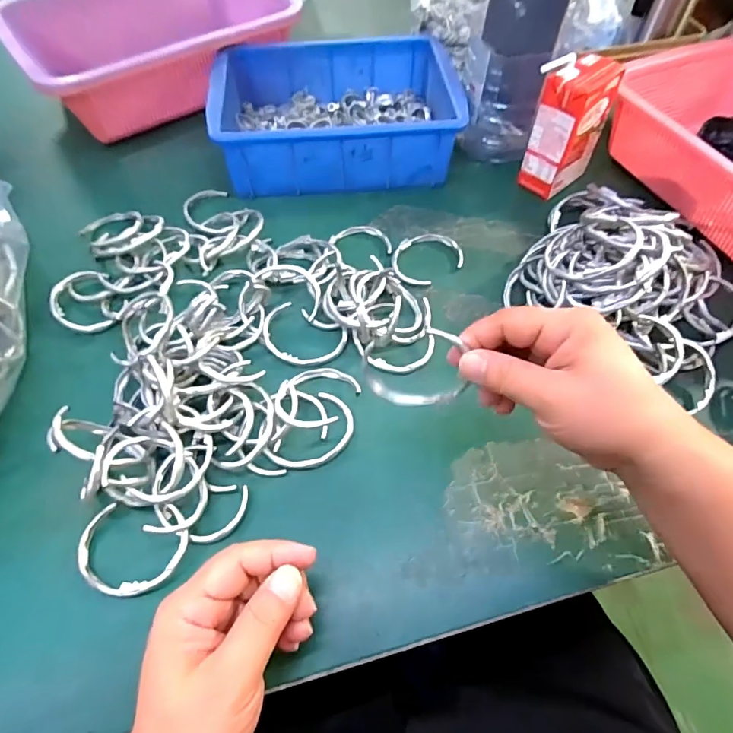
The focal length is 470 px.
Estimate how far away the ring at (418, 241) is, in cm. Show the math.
Opposite edges: (390, 260), (464, 260)
Physical size ≈ 6.7 cm
Size in the image = 464 − 390 = 74 px
Depth = focal length × physical size / size in the image = 470 × 6.7 / 74 = 42.6 cm
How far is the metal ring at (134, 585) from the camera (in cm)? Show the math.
Opposite edges: (80, 536), (174, 571)
Physical size ≈ 6.2 cm
Size in the image = √((174 − 80)² + (571 − 536)²) = 100 px
Depth = focal length × physical size / size in the image = 470 × 6.2 / 100 = 29.1 cm
